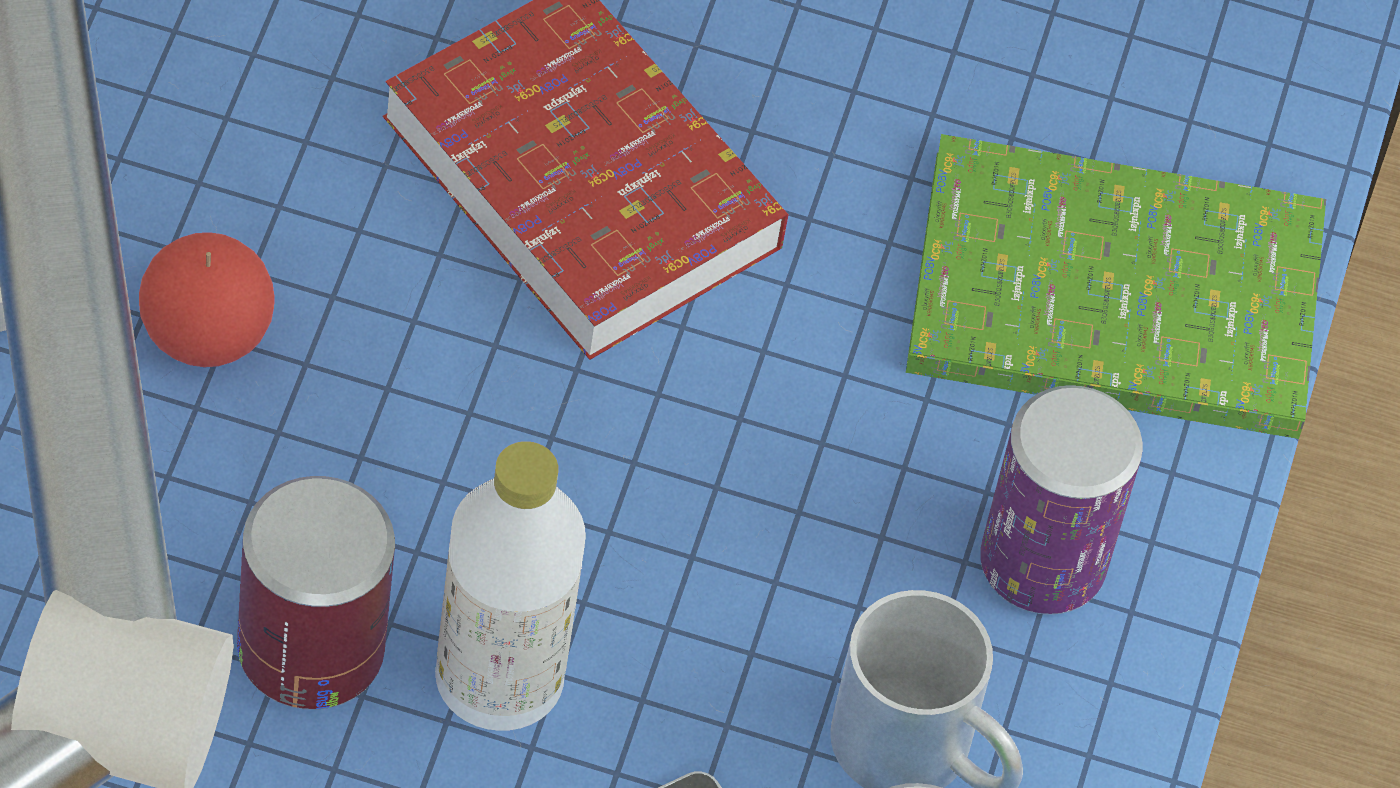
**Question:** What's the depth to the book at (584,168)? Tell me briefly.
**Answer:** Estimated at 3.0 meters.

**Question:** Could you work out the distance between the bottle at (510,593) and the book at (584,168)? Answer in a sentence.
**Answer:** It comes to 0.3 meters.

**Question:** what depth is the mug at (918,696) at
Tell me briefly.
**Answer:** Estimated at 2.9 meters.

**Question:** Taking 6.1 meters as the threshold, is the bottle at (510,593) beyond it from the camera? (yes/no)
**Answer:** no

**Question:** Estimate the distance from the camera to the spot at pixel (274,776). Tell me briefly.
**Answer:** About 2.9 meters from the camera.

